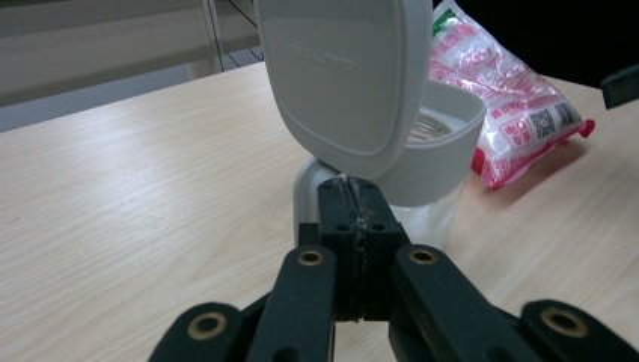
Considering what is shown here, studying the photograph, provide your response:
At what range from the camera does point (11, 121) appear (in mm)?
1649

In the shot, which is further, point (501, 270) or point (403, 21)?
point (501, 270)

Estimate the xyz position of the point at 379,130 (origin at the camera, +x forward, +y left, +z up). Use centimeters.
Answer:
(11.6, -2.1, 1.8)

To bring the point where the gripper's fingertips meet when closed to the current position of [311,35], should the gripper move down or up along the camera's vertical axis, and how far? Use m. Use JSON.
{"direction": "up", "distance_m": 0.061}

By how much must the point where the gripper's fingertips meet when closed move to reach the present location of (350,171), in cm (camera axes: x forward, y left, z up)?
(2.5, -0.3, 1.2)

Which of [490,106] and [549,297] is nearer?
[549,297]

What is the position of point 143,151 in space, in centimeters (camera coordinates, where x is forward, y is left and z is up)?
(34.3, 18.5, 3.1)

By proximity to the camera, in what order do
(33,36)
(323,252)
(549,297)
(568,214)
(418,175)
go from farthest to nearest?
1. (33,36)
2. (568,214)
3. (549,297)
4. (418,175)
5. (323,252)

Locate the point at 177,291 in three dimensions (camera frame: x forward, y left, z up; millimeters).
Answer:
(208, 91, -71)

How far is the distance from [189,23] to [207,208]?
5.066 ft

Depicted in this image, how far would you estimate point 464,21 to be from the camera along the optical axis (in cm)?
36.0

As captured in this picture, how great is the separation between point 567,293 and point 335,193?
0.588 feet

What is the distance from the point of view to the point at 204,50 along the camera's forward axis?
1.608 meters

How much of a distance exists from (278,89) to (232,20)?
168.5 centimetres

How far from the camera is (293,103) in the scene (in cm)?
15.1

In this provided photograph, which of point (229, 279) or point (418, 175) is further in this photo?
point (229, 279)

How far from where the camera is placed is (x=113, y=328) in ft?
0.622

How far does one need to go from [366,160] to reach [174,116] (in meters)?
0.352

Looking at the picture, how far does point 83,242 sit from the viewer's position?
0.243m

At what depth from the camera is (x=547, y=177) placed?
0.282 meters

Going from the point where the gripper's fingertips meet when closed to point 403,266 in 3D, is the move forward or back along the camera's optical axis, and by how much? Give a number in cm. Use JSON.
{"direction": "back", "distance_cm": 4.4}

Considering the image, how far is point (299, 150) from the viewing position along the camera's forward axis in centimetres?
33.5

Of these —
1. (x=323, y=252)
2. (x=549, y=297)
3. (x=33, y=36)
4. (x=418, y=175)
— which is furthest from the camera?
(x=33, y=36)

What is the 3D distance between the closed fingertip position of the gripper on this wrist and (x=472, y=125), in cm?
7.9

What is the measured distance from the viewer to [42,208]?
0.895 ft

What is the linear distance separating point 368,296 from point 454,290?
0.089 ft

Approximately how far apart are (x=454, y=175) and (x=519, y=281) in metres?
0.098
